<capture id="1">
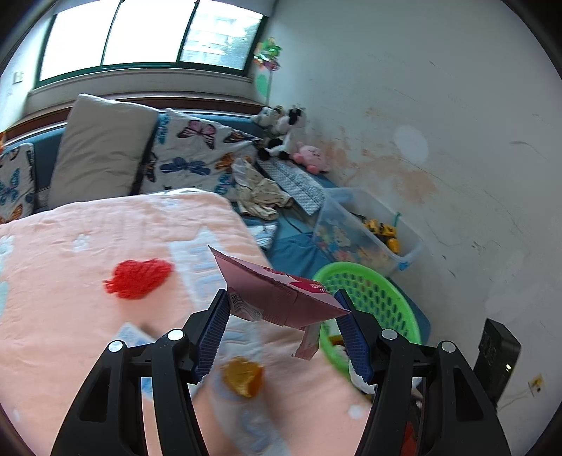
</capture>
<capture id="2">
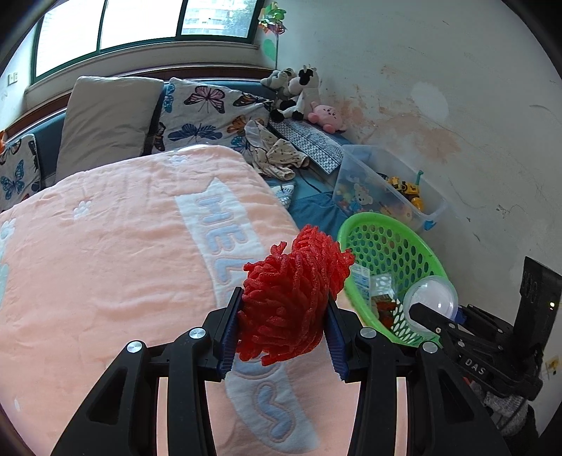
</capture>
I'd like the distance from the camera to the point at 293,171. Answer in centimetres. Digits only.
104
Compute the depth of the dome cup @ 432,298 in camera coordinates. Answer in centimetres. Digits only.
18
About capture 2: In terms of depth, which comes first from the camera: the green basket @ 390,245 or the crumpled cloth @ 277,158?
green basket
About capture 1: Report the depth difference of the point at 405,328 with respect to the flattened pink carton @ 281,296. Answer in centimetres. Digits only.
28
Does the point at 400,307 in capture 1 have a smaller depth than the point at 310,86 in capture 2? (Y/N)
Y
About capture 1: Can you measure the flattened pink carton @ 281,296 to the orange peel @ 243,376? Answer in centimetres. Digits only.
17
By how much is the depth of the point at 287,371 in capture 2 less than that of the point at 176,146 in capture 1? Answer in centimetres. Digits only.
73
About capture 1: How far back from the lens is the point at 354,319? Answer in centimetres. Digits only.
9
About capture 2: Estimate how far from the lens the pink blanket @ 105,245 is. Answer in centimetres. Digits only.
23
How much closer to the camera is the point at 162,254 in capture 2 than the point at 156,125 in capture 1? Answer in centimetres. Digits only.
61
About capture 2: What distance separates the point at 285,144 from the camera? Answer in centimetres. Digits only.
100
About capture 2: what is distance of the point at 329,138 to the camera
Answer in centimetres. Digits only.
97
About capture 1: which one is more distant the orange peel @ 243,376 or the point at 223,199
point at 223,199
